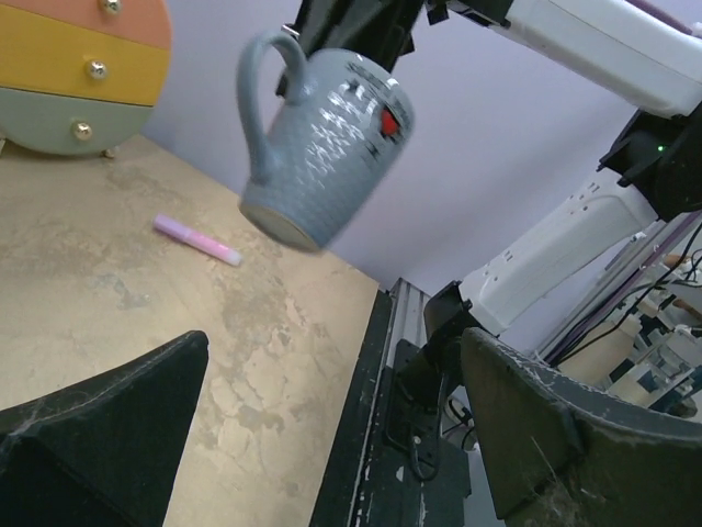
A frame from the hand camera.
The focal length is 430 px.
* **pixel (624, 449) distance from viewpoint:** 2.4 inches
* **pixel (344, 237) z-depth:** 31.0 inches
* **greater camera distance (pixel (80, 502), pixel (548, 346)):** pixel (548, 346)
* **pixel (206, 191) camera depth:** 27.4 inches
